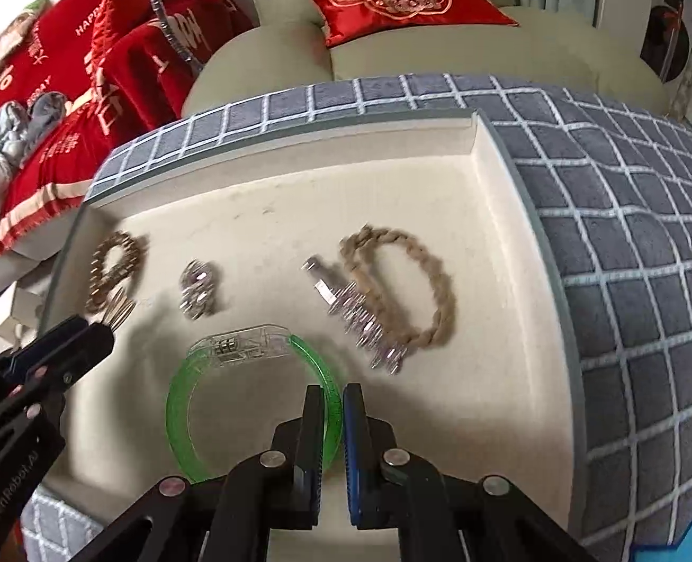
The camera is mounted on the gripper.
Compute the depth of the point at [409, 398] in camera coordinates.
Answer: Approx. 127 mm.
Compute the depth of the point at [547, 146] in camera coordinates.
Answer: Approx. 183 mm.
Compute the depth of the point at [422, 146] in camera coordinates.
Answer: Approx. 178 mm.
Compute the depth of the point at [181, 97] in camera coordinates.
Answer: Approx. 557 mm.
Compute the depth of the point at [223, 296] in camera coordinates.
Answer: Approx. 163 mm.
